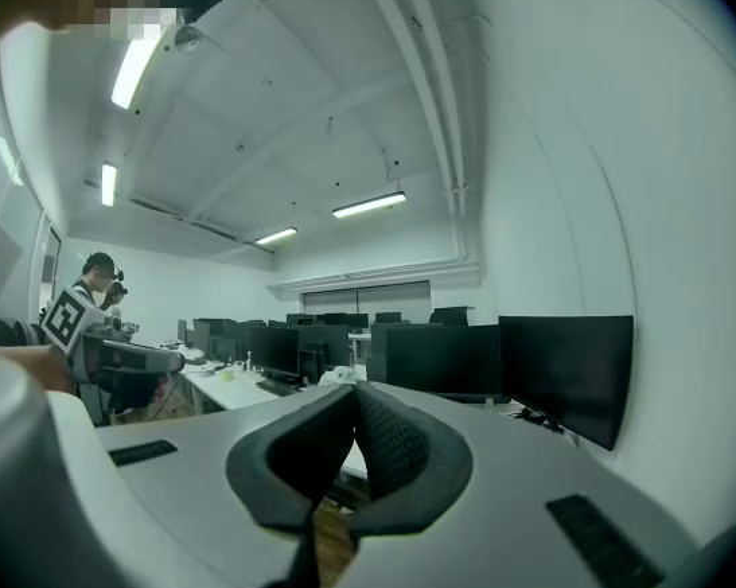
Which is more close to camera, point [377, 246] or point [548, 244]? Tell me briefly. point [548, 244]
From where this photo was taken, how far away is point [226, 156]? Tell me briefly. Close to 7.0 ft.
I'd like to know the distance between point [548, 244] and point [377, 246]. Tell me briefly. Approximately 11.3 ft.
Depth-wise, point [252, 298] or point [362, 158]: which comes first? Tell me briefly. That would be point [362, 158].
